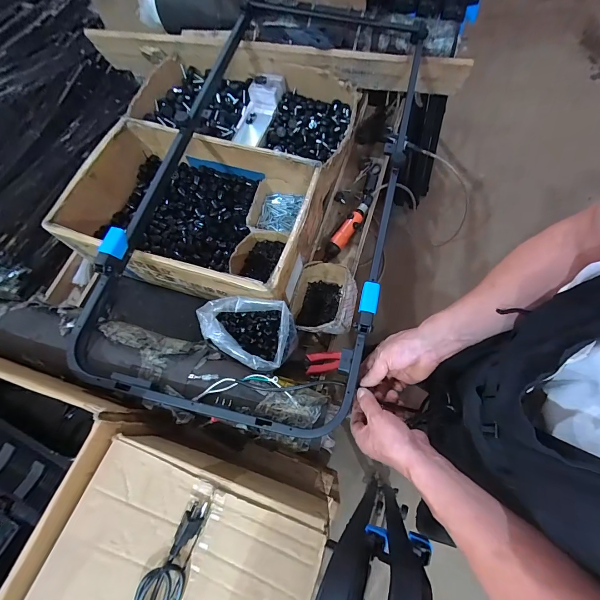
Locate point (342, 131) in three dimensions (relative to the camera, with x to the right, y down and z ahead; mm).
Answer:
(127, -484, 946)

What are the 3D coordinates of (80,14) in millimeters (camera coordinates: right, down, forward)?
(-853, -1120, 1370)

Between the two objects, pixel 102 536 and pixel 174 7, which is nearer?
pixel 102 536

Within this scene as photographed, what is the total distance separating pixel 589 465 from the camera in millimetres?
247

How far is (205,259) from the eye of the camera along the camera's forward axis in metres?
0.86

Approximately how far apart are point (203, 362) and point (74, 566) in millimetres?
307

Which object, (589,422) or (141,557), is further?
(141,557)

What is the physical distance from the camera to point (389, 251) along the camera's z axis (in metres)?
1.56

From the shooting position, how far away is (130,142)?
894 millimetres

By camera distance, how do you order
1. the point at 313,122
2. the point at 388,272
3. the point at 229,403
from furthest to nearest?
the point at 388,272
the point at 313,122
the point at 229,403

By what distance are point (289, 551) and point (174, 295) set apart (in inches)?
25.04

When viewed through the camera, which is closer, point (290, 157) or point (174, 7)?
point (290, 157)

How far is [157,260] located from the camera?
2.268 ft

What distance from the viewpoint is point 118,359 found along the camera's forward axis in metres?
0.61

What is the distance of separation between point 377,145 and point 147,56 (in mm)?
758

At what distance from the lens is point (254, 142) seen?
3.353 ft

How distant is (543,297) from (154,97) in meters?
1.13

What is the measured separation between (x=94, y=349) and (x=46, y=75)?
121.3 cm

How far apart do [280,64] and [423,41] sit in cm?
40.7

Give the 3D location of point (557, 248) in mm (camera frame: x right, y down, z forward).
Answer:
(331, -66, 404)

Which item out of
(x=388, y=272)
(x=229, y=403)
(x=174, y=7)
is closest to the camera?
(x=229, y=403)

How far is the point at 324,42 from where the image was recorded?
918 mm

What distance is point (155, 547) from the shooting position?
46.6cm
